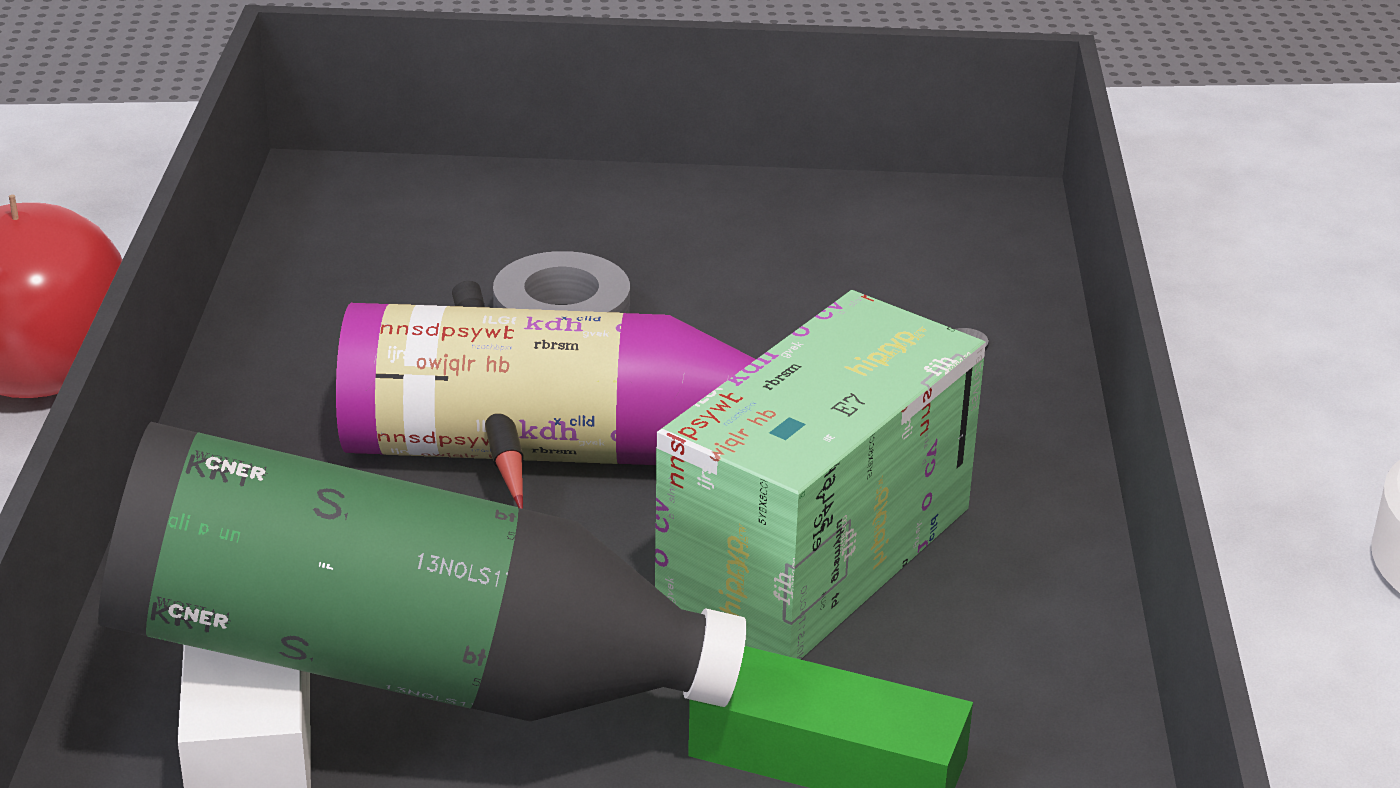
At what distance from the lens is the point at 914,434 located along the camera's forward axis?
847 millimetres

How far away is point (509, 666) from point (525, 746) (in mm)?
69

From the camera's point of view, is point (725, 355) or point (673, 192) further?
point (673, 192)

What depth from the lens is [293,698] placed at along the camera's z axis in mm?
747

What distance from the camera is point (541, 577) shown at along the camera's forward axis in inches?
28.97

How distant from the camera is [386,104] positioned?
1.133 meters

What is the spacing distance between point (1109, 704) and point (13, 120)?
64.8 centimetres

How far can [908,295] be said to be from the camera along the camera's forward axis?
1.046m

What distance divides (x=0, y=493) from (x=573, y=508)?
0.729ft

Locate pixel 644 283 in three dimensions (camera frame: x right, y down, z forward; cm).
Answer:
(-2.5, -4.9, 105.0)

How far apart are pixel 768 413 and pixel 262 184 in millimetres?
387

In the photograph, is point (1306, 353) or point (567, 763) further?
point (1306, 353)

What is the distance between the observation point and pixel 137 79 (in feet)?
9.150

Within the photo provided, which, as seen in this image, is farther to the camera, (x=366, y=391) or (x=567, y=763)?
(x=366, y=391)

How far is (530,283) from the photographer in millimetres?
1018

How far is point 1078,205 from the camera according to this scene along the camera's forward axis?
42.50 inches

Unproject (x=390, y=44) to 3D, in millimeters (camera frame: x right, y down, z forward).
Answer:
(-146, -165, 1115)

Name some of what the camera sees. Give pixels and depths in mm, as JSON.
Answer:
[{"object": "block", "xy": [832, 727], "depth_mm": 769}, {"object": "box", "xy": [817, 471], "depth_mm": 798}]
